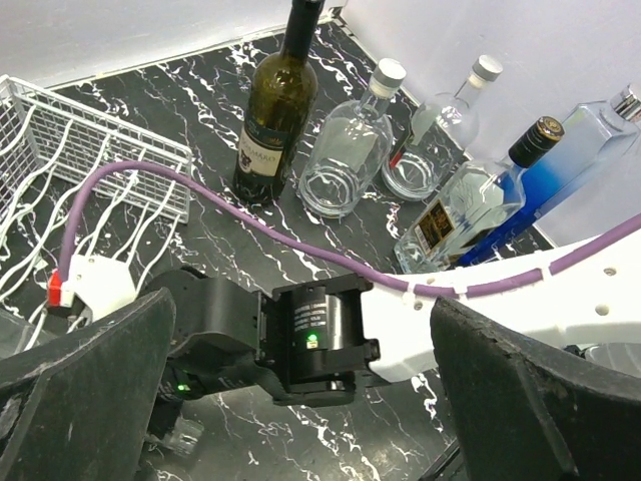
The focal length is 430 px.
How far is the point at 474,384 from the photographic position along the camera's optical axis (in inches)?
4.32

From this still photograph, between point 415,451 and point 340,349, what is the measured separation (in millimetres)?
306

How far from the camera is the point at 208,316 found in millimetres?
245

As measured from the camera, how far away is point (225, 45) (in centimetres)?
76.2

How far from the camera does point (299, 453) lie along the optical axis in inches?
18.36

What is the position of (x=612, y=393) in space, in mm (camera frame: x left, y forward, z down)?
(-42, 63, 22)

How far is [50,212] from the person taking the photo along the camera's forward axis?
1.696ft

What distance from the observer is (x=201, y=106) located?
675 millimetres

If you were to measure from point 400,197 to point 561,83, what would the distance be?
30.0cm

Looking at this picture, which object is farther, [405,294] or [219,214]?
[219,214]

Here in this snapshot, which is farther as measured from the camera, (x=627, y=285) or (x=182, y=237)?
(x=182, y=237)

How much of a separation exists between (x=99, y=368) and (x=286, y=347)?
21.3cm

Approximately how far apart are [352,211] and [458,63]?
367 millimetres

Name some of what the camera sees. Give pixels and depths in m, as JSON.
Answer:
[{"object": "black marbled table", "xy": [219, 90], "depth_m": 0.703}]

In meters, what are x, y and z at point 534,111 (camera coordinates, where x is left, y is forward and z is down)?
(-0.353, 0.725, -0.213)

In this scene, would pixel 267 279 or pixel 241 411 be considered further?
pixel 267 279

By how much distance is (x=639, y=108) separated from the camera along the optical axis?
428mm

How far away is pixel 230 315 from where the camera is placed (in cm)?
25.7
